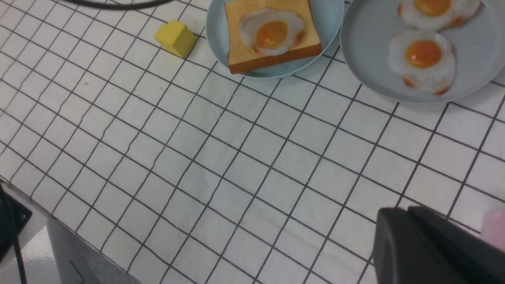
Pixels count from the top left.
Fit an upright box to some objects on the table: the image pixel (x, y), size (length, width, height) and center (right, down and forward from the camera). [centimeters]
yellow block: [174, 36], [4.0, 3.8, 3.5], [-10.8, -14.4, 51.3] cm

